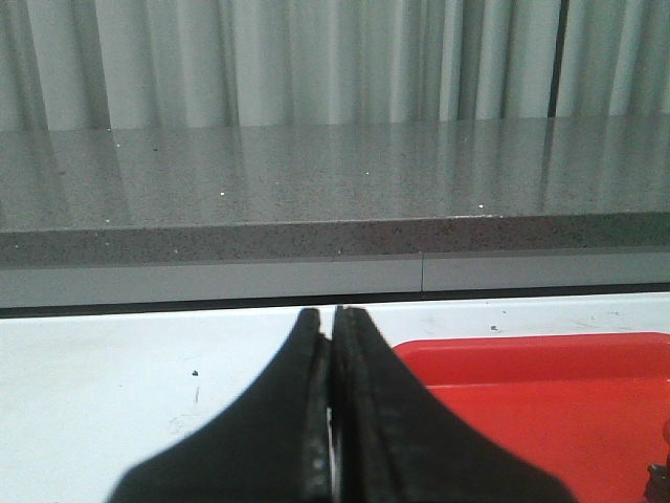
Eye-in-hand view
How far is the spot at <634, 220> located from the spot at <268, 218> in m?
0.375 metres
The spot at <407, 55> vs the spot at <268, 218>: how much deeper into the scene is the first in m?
0.523 metres
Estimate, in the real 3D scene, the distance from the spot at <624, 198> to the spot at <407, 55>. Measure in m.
0.615 metres
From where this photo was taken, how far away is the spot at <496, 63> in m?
1.088 metres
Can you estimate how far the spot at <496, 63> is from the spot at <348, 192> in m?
0.644 metres
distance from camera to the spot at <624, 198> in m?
0.567 metres
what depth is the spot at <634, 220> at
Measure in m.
0.526 metres
